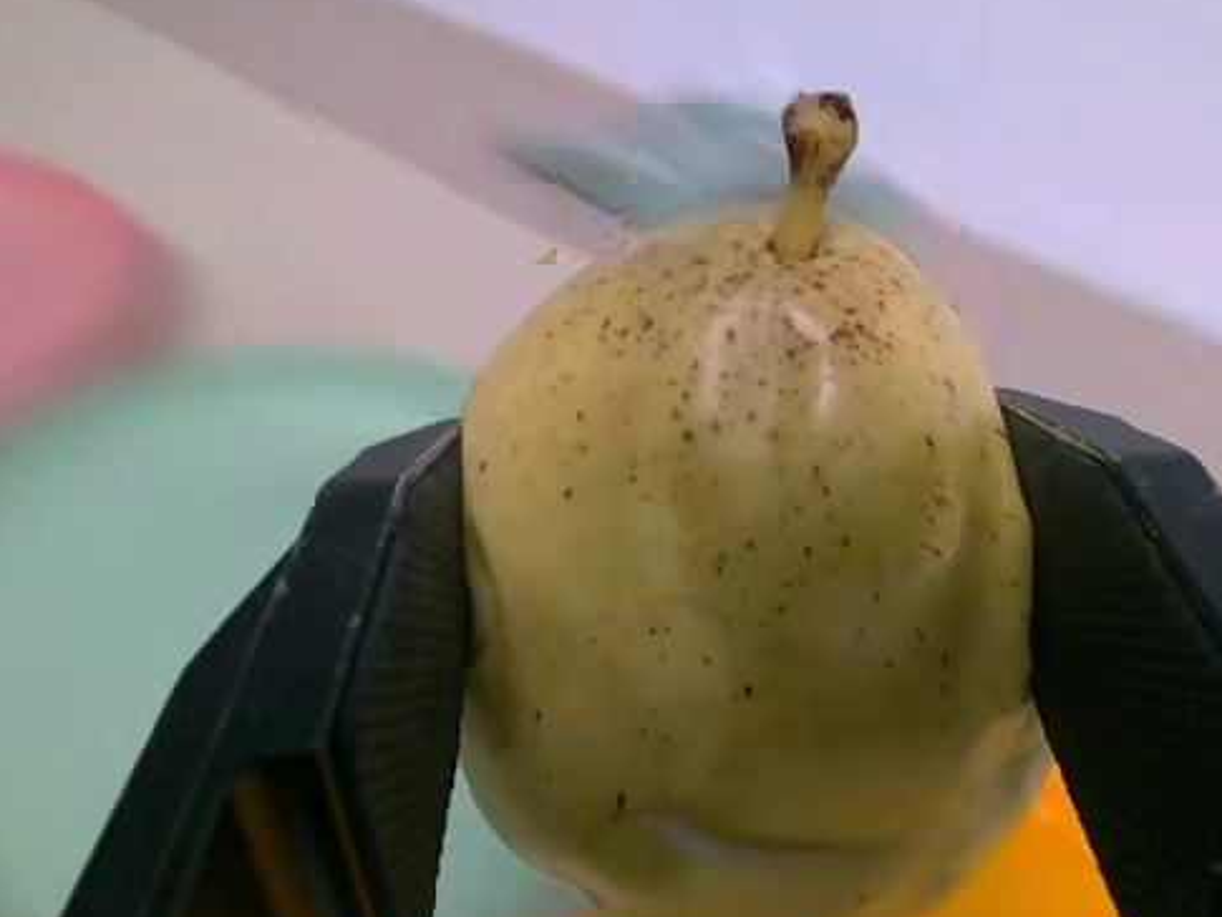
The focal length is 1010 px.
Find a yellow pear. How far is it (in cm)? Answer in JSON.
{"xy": [752, 565], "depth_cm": 7.4}
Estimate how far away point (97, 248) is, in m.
0.350
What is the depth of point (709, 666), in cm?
7.5
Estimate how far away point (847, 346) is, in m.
0.079
